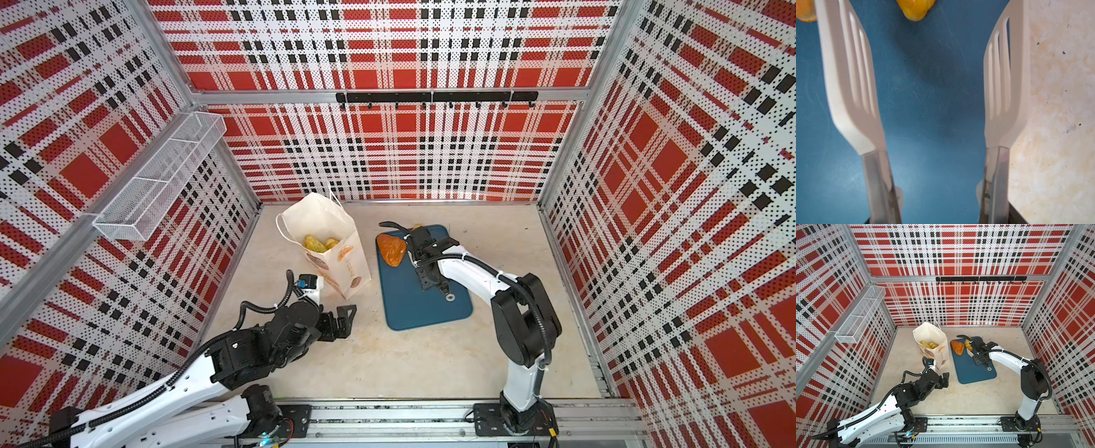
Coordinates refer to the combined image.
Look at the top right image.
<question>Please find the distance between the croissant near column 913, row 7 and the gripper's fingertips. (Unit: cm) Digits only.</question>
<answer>14.6</answer>
